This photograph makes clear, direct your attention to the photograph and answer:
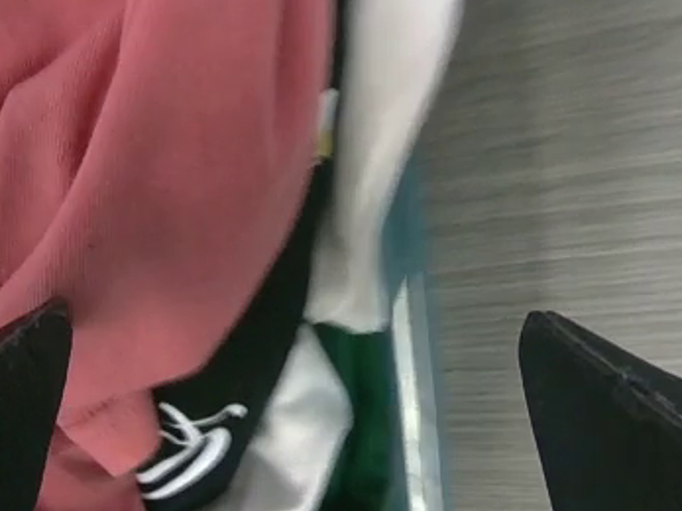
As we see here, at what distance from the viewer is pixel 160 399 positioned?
0.20 m

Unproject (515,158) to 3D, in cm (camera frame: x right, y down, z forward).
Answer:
(5.6, -3.1, 24.7)

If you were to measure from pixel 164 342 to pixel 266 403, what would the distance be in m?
0.07

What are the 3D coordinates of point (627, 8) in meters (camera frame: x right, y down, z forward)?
(0.085, -0.073, 0.226)

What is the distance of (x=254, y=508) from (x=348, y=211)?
0.361ft

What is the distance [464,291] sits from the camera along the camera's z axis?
26.3 cm

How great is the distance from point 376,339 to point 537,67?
98 millimetres

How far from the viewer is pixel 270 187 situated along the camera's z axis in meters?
0.16

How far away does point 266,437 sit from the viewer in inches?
9.53

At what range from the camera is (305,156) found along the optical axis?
0.16m

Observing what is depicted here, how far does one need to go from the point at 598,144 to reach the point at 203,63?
142 mm

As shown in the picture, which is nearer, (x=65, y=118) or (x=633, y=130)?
(x=65, y=118)

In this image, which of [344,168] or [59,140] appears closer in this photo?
[59,140]

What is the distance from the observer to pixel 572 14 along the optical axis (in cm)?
23.1

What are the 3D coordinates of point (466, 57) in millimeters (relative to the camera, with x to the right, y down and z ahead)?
(40, -63, 244)

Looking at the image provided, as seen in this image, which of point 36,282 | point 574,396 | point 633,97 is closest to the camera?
point 574,396

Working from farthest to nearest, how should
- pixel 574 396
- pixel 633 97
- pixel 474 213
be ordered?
pixel 474 213 → pixel 633 97 → pixel 574 396

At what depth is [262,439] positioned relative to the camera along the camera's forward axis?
242 millimetres

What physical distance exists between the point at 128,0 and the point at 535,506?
0.708ft

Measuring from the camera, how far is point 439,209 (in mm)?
259

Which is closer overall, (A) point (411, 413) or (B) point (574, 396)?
(B) point (574, 396)

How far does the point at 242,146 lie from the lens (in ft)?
0.49

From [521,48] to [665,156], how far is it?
5.4cm
